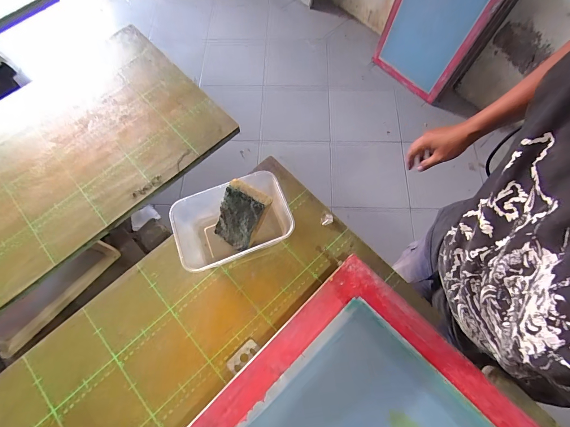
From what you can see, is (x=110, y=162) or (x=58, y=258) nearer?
(x=58, y=258)

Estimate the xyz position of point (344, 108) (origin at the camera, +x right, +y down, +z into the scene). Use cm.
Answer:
(36.0, -63.9, 174.8)

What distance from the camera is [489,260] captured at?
327 millimetres

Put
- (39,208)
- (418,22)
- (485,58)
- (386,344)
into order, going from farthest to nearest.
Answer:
(418,22) > (485,58) > (39,208) > (386,344)

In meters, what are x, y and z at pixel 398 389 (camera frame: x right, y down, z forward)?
(0.151, 0.235, 0.384)

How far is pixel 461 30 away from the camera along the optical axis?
5.178 ft

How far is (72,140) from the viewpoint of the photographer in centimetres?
56.2

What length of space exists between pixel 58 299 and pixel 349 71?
1.788m

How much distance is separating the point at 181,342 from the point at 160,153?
339 millimetres

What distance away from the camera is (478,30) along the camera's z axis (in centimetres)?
125.3

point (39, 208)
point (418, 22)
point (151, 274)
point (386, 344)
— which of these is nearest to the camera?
point (386, 344)

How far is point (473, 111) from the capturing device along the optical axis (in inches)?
61.92

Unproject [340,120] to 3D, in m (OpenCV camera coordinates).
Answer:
(0.331, -0.552, 1.714)

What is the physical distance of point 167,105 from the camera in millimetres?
601

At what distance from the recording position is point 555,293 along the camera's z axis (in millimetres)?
215

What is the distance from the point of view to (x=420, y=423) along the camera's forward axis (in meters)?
0.367

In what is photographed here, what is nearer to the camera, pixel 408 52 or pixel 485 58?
pixel 485 58

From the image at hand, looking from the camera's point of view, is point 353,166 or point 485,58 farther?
point 353,166

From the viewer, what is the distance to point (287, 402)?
1.246 feet

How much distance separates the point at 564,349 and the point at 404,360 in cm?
21.8

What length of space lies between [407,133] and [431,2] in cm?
64.1

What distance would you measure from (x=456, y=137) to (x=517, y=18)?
1.145m

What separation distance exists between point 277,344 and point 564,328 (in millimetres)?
301
